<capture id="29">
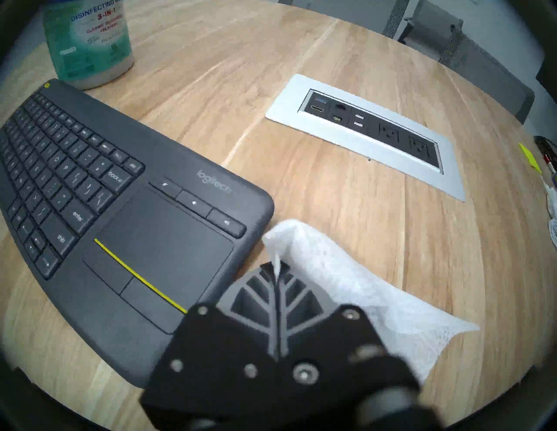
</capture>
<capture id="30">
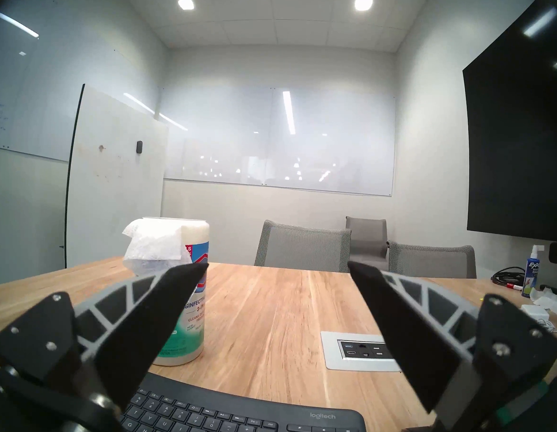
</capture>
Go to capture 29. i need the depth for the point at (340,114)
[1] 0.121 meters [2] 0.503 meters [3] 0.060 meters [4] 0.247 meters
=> 4
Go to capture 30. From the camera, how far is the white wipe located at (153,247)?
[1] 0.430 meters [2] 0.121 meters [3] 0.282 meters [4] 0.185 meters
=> 3
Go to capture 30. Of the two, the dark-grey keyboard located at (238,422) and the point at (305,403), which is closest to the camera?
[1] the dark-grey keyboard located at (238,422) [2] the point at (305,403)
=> 1
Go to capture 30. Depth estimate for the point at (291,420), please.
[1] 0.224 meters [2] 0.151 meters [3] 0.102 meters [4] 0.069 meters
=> 1
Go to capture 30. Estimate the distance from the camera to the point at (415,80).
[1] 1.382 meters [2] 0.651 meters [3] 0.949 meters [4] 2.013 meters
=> 4
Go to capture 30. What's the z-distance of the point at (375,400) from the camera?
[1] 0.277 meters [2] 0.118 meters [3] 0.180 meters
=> 1
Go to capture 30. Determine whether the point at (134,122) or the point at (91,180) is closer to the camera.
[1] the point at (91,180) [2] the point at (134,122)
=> 1
